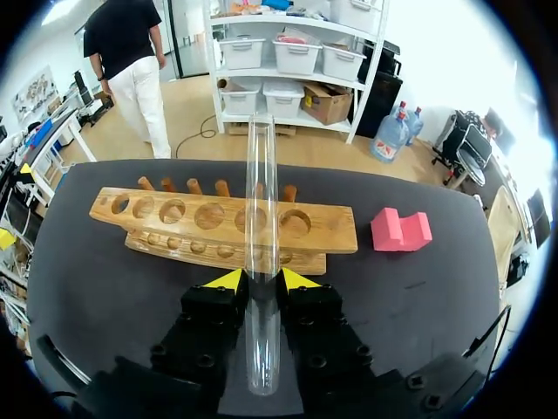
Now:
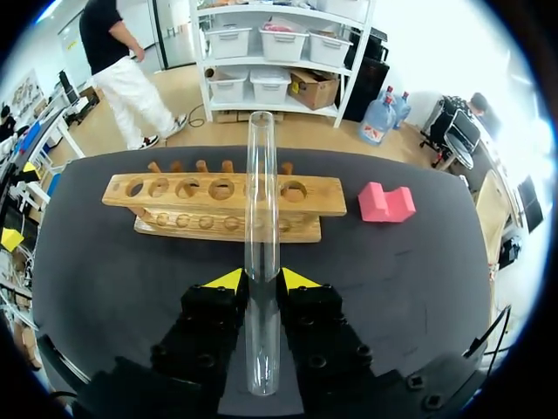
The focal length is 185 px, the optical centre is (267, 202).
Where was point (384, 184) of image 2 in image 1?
[399, 209]
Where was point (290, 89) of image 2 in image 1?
[303, 103]
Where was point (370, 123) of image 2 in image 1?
[382, 139]
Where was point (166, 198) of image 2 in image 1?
[150, 220]
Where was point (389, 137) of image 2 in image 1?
[401, 154]
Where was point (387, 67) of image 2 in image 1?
[400, 81]
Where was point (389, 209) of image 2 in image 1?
[404, 237]
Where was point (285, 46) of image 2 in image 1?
[298, 58]
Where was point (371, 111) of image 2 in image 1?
[384, 126]
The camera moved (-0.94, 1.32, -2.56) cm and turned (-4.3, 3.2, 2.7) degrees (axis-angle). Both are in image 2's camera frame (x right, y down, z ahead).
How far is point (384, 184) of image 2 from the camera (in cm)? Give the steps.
Match in image 1: (399, 209)
Lens distortion: too large to triangulate
Estimated depth ≈ 27.0 cm
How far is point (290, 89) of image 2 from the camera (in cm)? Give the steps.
Match in image 1: (303, 103)
Lens distortion: too large to triangulate
Estimated depth ≈ 135.8 cm
